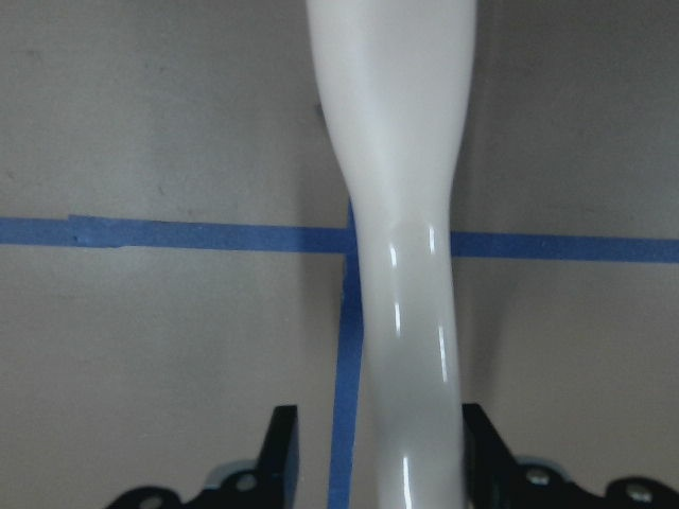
(1) Which is nearer to the camera, would you say: point column 37, row 100 or point column 358, row 23? Answer in a sentence.
Solution: It's point column 358, row 23.
(2) Can you tell how far point column 485, row 403 is from the camera? Round it. Tell me briefly.
Solution: Close to 21 cm.
(3) Report the depth value at point column 23, row 217. Round it. Answer in a sentence.
Solution: I'd say 17 cm.
(4) Quick one: depth of point column 171, row 258? Round it. Tell me briefly.
Solution: Roughly 18 cm from the viewpoint.
(5) Tell which is farther away: point column 90, row 68 or point column 245, row 350. Tell me briefly.
Solution: Farther: point column 245, row 350
